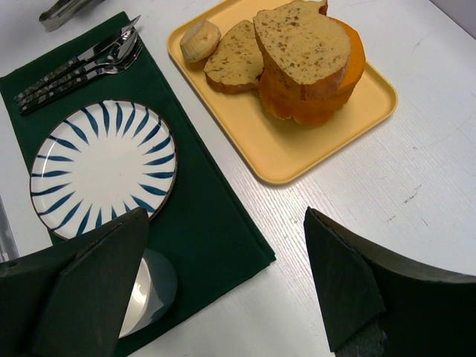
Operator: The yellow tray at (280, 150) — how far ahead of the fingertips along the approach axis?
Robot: 19.8 centimeters.
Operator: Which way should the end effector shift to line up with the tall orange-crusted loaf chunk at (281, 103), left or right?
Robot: Right.
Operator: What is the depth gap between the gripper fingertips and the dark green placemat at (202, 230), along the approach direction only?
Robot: 9.7 centimeters.
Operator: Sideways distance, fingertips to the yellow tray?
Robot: Right: 6.1 centimeters.
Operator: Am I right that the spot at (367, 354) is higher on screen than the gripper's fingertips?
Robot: No.
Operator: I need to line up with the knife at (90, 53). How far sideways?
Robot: Left: 23.1 centimeters.
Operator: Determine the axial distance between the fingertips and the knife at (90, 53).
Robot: 36.4 centimeters.
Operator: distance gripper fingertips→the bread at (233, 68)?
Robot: 31.4 centimeters.
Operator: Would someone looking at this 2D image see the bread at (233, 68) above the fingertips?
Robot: Yes.
